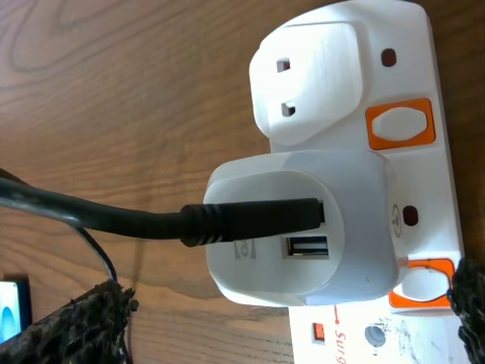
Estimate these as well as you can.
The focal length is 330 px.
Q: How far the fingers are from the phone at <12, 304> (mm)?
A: 378 mm
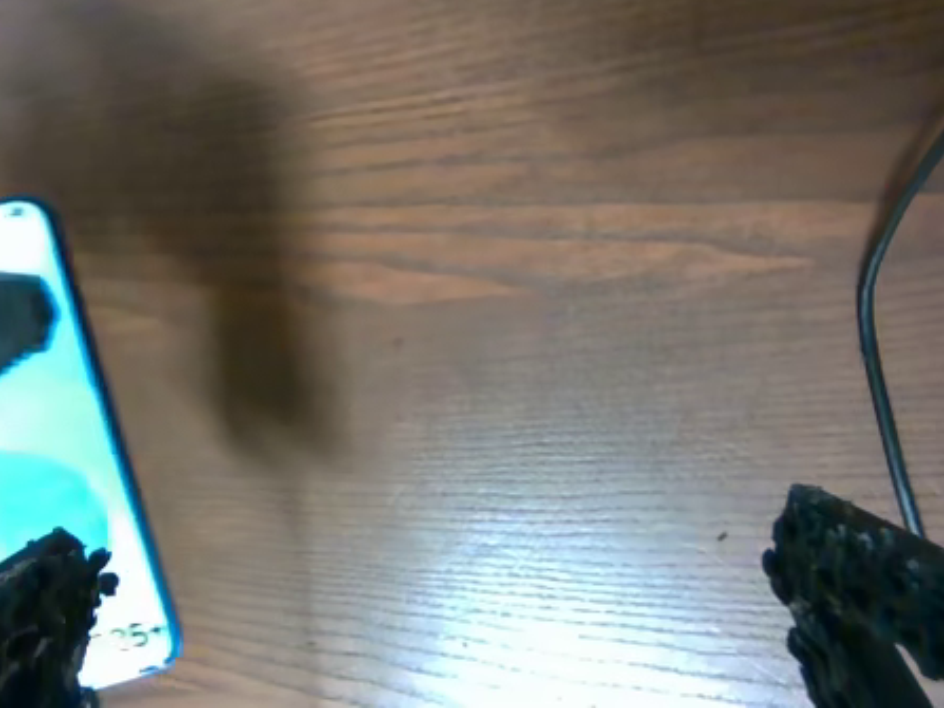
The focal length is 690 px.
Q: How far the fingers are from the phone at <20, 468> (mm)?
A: 168 mm
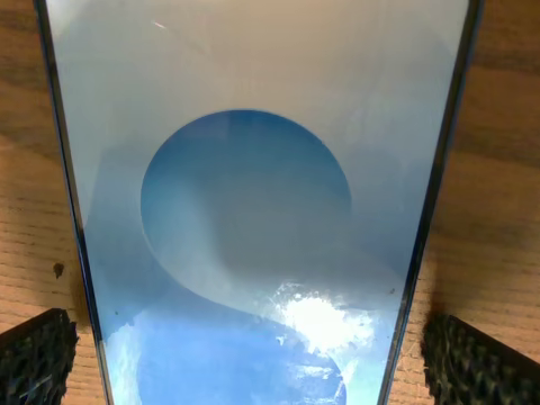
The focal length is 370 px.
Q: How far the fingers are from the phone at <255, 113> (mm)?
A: 57 mm
